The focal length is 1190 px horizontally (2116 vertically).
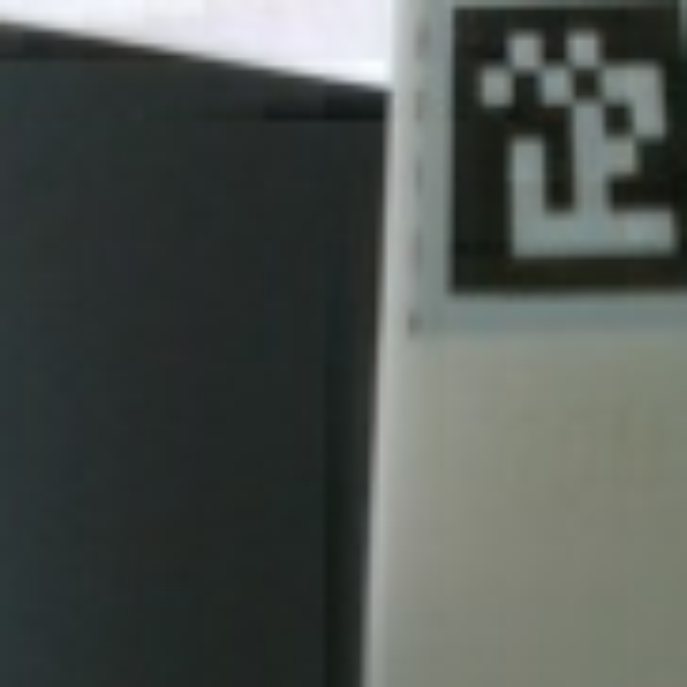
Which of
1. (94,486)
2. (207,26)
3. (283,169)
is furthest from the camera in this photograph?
(94,486)

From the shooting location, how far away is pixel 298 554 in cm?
29.2

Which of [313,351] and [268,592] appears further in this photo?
[268,592]

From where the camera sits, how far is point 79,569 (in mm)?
304

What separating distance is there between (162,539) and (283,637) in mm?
33

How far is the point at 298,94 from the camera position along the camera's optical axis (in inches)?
9.36

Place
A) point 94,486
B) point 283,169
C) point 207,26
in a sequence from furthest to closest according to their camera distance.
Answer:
point 94,486, point 283,169, point 207,26

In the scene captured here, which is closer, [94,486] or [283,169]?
[283,169]

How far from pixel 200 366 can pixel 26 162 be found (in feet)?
0.142

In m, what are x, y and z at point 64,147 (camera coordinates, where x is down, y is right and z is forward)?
(-0.022, -0.055, 0.251)

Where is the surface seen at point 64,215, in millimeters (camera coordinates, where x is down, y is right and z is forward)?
(-15, -57, 259)

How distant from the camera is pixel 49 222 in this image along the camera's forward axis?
0.852 feet

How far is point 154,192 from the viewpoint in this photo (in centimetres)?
25.3

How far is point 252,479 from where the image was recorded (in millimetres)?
284

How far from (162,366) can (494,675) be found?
20.2 cm

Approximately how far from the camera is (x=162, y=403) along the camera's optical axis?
0.910 feet

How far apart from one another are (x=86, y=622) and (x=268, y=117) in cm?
10.8

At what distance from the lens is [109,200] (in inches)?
10.04

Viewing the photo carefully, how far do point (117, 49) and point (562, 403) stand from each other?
0.170m

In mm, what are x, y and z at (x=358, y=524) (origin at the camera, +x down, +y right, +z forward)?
(24, 4, 285)

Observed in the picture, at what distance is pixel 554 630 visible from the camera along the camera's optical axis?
0.077 m
